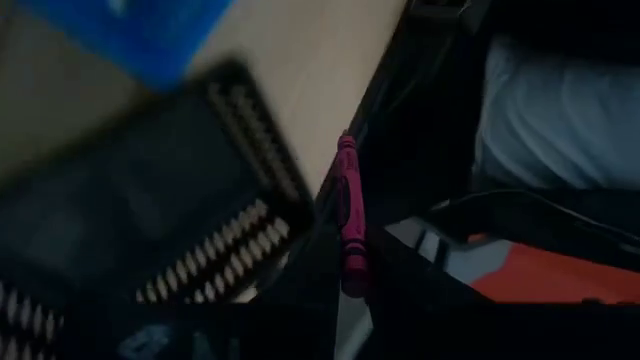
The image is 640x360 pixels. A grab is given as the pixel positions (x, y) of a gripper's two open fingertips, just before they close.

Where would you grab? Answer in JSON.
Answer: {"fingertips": [[236, 192], [301, 140]]}

